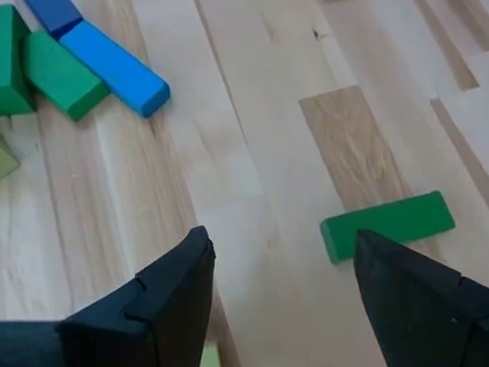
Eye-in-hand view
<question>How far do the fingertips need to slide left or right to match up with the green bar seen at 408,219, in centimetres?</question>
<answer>right by 8.2cm</answer>
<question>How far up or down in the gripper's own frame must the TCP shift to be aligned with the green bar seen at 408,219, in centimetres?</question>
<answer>down by 3.8cm</answer>
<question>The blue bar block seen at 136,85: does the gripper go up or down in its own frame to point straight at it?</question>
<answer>up</answer>
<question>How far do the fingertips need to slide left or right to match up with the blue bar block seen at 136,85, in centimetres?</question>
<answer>left by 8.1cm</answer>
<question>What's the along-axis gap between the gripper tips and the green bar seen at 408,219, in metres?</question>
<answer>0.099m</answer>
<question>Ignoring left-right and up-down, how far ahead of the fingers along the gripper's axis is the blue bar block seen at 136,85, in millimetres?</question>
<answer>142mm</answer>
